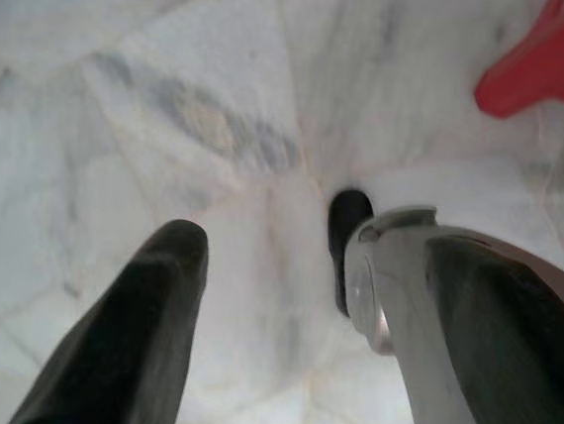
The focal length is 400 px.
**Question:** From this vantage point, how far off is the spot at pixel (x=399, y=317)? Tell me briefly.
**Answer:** The z-distance from the camera to the spot at pixel (x=399, y=317) is 131 millimeters.

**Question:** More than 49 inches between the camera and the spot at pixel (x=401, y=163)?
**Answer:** no

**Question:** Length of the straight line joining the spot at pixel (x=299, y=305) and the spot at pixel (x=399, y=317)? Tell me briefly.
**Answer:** distance from the spot at pixel (x=299, y=305) to the spot at pixel (x=399, y=317) is roughly 502 millimeters

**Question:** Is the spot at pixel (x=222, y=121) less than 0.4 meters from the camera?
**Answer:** no

